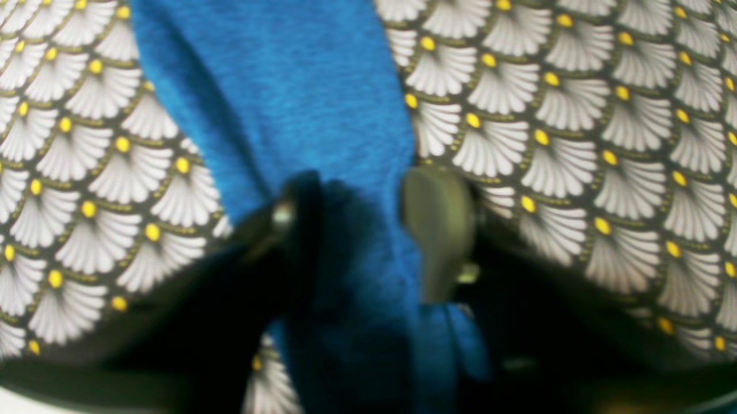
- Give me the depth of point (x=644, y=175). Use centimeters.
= 11.0
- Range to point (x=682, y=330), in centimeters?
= 10.2
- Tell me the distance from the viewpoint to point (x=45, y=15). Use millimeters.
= 121
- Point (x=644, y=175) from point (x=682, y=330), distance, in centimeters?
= 5.3
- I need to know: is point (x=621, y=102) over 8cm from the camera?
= yep
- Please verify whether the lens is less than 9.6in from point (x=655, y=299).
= yep
